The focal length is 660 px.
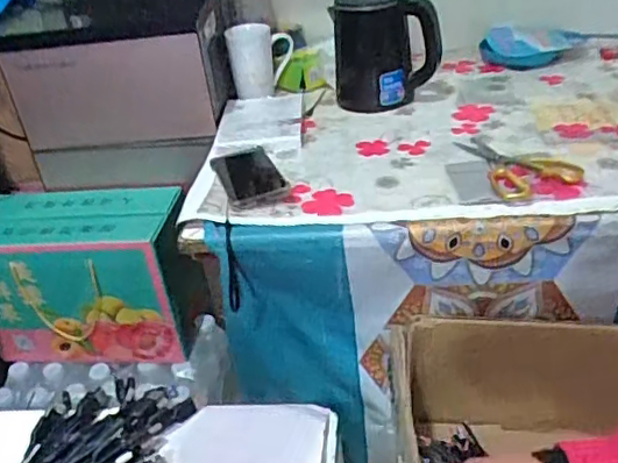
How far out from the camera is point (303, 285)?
0.818 m

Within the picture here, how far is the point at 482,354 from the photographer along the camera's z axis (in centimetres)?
83.7

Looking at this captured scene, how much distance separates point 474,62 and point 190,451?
91.6 cm

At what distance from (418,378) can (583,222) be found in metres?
0.286

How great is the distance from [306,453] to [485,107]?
0.677 metres

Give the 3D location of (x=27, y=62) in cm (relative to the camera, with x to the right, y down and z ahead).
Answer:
(-41.1, -24.7, 94.8)

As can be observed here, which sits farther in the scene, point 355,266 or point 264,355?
point 264,355

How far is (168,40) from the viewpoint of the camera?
90.8cm

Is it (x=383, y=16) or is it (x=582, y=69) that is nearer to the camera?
(x=383, y=16)

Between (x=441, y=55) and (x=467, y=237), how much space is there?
1.892 feet

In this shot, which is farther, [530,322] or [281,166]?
[281,166]

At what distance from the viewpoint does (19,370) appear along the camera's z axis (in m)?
1.089

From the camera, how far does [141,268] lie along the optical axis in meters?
0.954

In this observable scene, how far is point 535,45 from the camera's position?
3.895ft

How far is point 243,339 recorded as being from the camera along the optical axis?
2.845ft

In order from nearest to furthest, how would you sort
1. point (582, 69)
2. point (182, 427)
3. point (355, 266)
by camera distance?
1. point (182, 427)
2. point (355, 266)
3. point (582, 69)

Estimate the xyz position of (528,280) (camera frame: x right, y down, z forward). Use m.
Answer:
(0.261, 0.059, 0.785)

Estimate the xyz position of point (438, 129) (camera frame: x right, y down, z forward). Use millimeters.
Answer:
(191, -151, 973)

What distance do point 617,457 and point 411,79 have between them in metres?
0.743

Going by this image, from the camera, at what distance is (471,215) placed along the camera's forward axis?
77.6 centimetres

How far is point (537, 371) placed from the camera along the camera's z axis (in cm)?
83.9

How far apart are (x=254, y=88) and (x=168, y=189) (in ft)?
0.757

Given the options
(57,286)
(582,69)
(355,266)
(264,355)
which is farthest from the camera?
(582,69)
